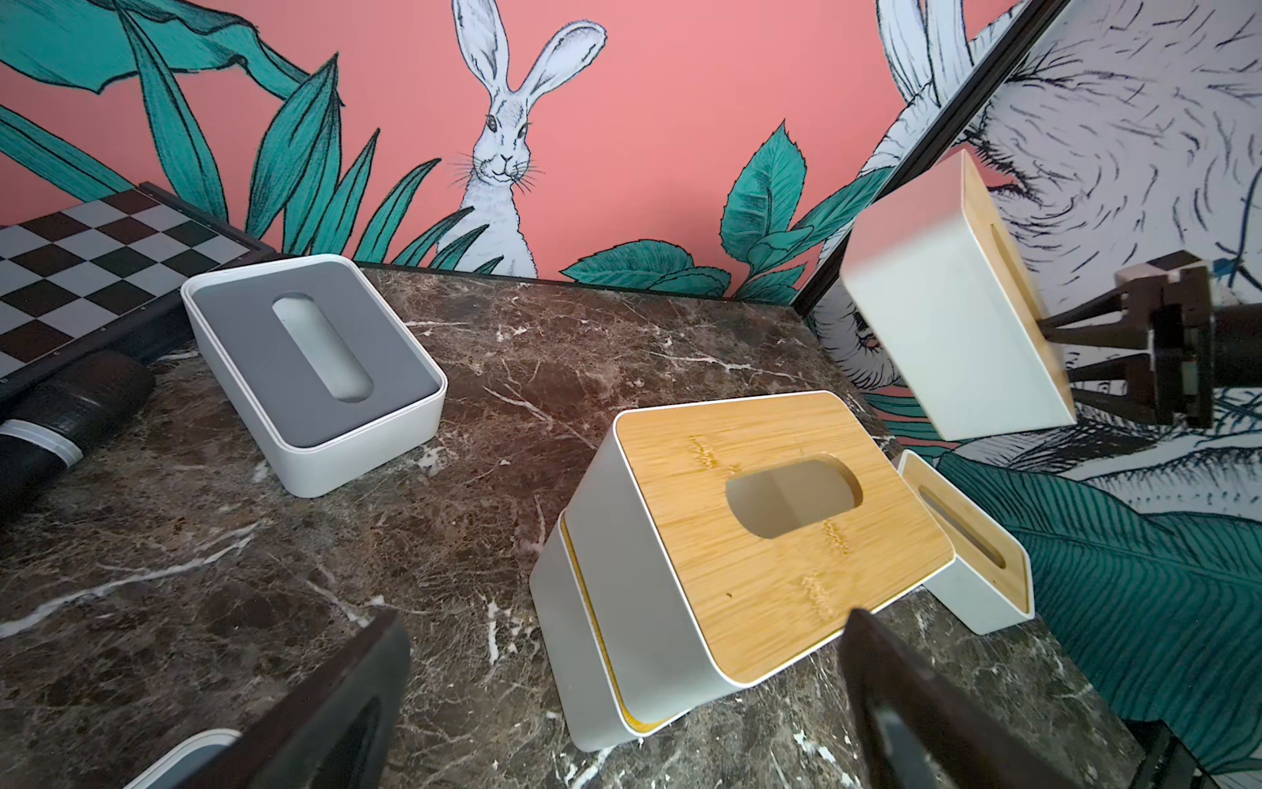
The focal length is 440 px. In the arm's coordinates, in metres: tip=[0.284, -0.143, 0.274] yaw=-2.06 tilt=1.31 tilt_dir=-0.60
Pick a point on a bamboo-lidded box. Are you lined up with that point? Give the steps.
Bamboo-lidded box: pixel (770, 526)
Spot straight below the gripper: below the image
Offset right in the image ≈ 0.117 m
Offset up in the image ≈ 0.089 m
Image right, in the arm's axes = (cos(yaw), sin(yaw)) = (cos(-2.06), sin(-2.06)) = (-0.470, -0.883)
Image up, in the arm's axes = (-sin(yaw), cos(yaw)) = (0.883, -0.470)
Move = offset right × image right + offset up × image up = 0.117 × (-0.470, -0.883) + 0.089 × (0.883, -0.470) = (0.024, -0.145) m
Goal = tip + move = (0.284, -0.143) + (0.024, -0.145) = (0.308, -0.288) m
Distance to move = √(0.024² + (-0.145)²) = 0.147 m
Lined up (within 0.02 m)? 0.147 ≥ 0.02, so no
